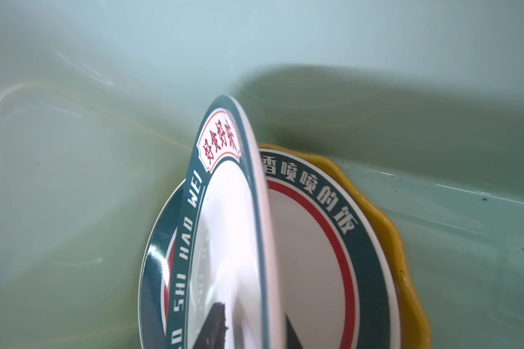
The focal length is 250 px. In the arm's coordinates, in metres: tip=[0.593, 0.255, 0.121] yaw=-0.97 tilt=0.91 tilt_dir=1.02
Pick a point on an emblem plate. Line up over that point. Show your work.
Emblem plate: pixel (320, 253)
Where the gripper would land: (298, 294)
Error right in the image ≈ 0.017 m
Error up in the image ≈ 0.023 m
Image right, in the arm's axes = (cos(yaw), sin(yaw)) = (cos(-0.97), sin(-0.97)) = (0.565, -0.825)
Image up, in the arm's axes = (-sin(yaw), cos(yaw)) = (0.825, 0.565)
Move = error right × image right + error up × image up = 0.017 × (0.565, -0.825) + 0.023 × (0.825, 0.565) = (0.029, -0.001) m
Goal = tip + move = (0.593, 0.255) + (0.029, -0.001) = (0.622, 0.254) m
Length of the move = √(0.029² + (-0.001)²) = 0.029 m
Lined up to begin with (within 0.02 m)? 0.029 ≥ 0.02, so no
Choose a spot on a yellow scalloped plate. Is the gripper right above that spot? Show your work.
Yellow scalloped plate: pixel (415, 333)
Where the gripper would land: (298, 294)
Error right in the image ≈ 0.059 m
Error up in the image ≈ -0.014 m
Image right, in the arm's axes = (cos(yaw), sin(yaw)) = (cos(-0.97), sin(-0.97)) = (0.565, -0.825)
Image up, in the arm's axes = (-sin(yaw), cos(yaw)) = (0.825, 0.565)
Move = error right × image right + error up × image up = 0.059 × (0.565, -0.825) + (-0.014) × (0.825, 0.565) = (0.022, -0.057) m
Goal = tip + move = (0.593, 0.255) + (0.022, -0.057) = (0.615, 0.198) m
Length of the move = √(0.022² + (-0.057)²) = 0.061 m
Lined up (within 0.02 m)? 0.061 ≥ 0.02, so no
